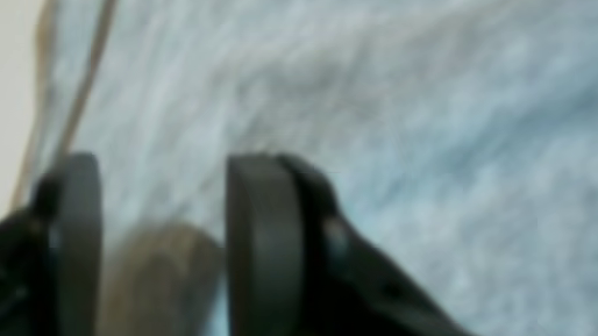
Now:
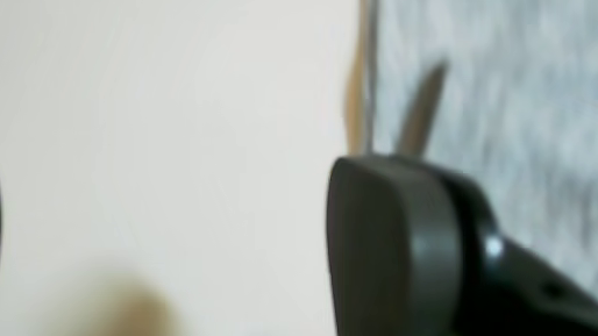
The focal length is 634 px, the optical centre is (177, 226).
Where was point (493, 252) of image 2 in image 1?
on the gripper
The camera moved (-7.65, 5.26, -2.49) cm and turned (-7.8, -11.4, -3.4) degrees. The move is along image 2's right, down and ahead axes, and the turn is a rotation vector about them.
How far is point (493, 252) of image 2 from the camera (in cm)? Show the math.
Same point in image 1: it moves with the camera, so can't triangulate
Depth by eye ≈ 7.7 cm
